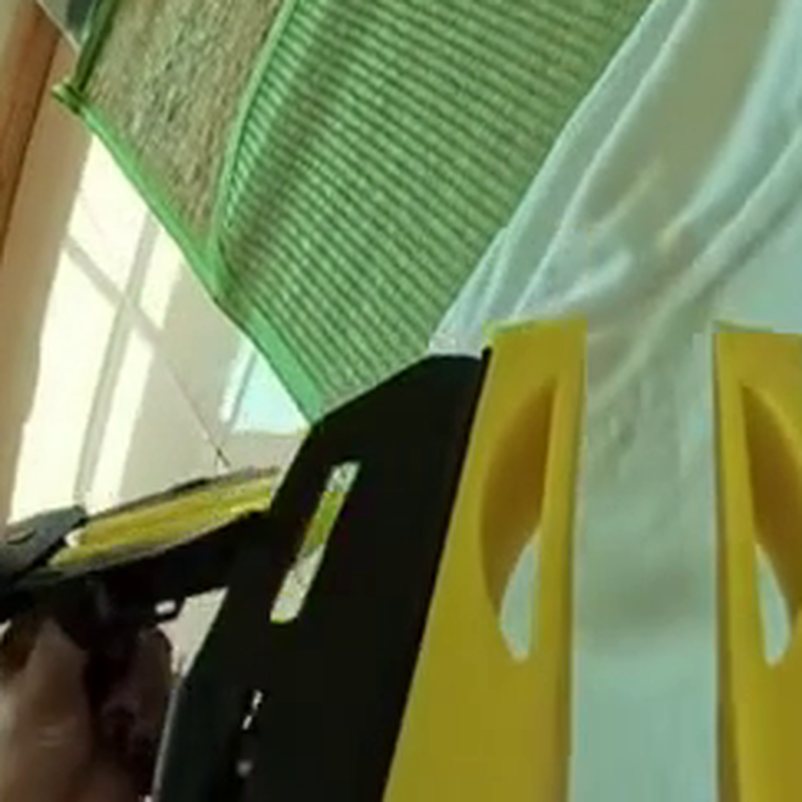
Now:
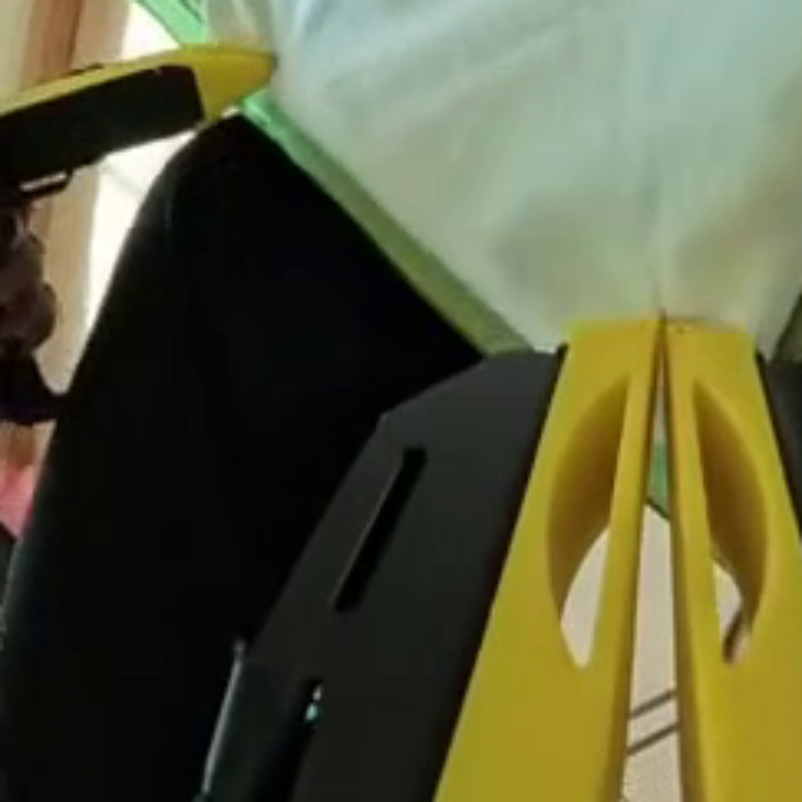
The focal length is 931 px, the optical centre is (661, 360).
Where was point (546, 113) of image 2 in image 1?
out of view
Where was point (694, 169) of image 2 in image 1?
out of view
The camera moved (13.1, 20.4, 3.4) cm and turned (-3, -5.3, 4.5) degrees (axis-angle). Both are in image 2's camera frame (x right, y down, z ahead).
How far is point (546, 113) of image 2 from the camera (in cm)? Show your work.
Match in image 1: out of view, so can't triangulate
Estimated depth ~ 25.5 cm
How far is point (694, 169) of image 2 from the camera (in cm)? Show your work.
Match in image 1: out of view, so can't triangulate
Estimated depth ~ 22.3 cm
